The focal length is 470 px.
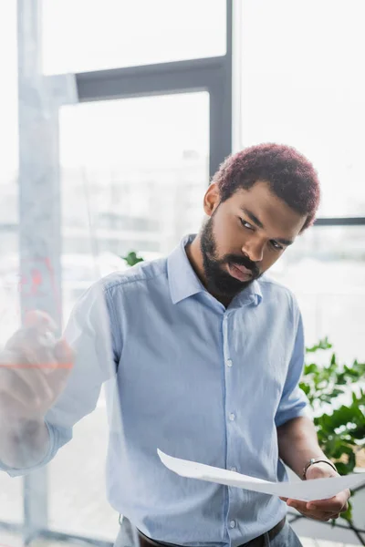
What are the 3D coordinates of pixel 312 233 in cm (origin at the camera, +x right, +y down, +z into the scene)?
(38, -11, 135)

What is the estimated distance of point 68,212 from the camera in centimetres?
24

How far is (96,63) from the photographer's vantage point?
10.1 inches

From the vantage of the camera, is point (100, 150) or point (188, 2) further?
point (188, 2)

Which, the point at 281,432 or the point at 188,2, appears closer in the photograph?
the point at 281,432

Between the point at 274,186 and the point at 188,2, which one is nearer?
the point at 274,186

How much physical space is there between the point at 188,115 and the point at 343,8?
1.70ft

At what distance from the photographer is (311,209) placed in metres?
0.67

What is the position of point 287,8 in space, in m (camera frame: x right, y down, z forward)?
(0.29, -0.73, 1.28)

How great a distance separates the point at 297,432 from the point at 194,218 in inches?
25.1

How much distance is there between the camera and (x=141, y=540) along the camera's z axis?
54 cm

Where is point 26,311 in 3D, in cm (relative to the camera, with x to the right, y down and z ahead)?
(-7, 2, 21)

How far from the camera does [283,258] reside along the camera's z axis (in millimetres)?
1360

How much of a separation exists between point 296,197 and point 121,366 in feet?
1.08

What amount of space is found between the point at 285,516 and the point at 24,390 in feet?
2.17

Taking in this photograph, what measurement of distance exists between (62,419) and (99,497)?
0.25 feet

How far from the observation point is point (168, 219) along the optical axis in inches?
40.9

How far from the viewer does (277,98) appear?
1.32m

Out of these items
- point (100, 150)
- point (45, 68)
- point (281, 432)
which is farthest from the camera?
point (281, 432)

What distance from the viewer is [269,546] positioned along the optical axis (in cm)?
67

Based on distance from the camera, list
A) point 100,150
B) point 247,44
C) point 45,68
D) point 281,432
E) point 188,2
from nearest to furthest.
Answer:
point 45,68, point 100,150, point 281,432, point 188,2, point 247,44

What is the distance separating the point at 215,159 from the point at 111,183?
96cm

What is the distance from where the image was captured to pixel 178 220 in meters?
1.12
